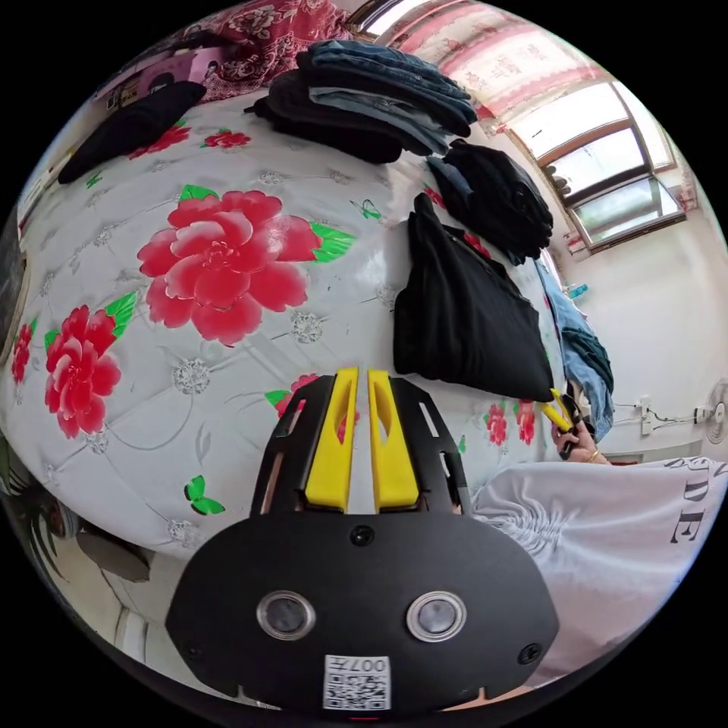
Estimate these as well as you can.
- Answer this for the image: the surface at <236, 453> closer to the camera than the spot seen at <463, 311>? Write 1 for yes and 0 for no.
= 1
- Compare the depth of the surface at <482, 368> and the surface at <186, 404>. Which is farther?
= surface at <482, 368>
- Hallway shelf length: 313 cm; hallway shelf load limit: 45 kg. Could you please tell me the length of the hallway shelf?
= The hallway shelf is 313 cm long.
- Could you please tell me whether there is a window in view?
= Yes, there is.
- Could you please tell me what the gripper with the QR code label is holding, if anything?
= It isn't holding anything.
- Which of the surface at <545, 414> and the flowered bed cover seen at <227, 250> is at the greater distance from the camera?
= surface at <545, 414>
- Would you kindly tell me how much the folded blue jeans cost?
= I'm sorry, but I can't tell their price from the photo.
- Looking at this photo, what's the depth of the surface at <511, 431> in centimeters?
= 41.9
